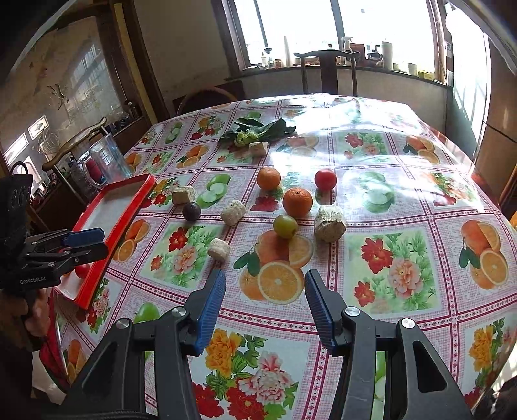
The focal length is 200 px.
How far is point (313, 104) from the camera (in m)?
0.44
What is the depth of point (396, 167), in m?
0.26
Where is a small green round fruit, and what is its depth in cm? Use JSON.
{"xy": [284, 226], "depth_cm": 21.2}
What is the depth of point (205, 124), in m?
0.49
